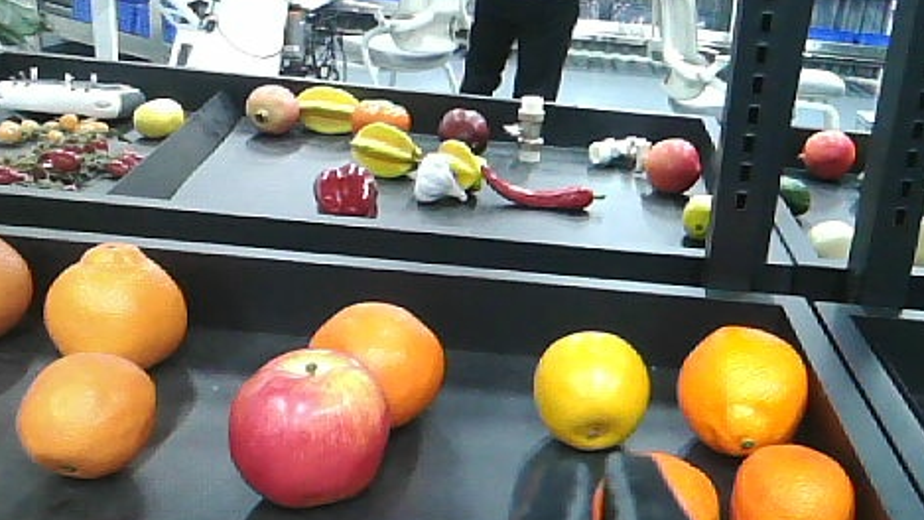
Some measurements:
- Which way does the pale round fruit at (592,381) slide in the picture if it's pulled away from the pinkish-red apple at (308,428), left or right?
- Right
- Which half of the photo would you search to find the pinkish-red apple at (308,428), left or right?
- Left
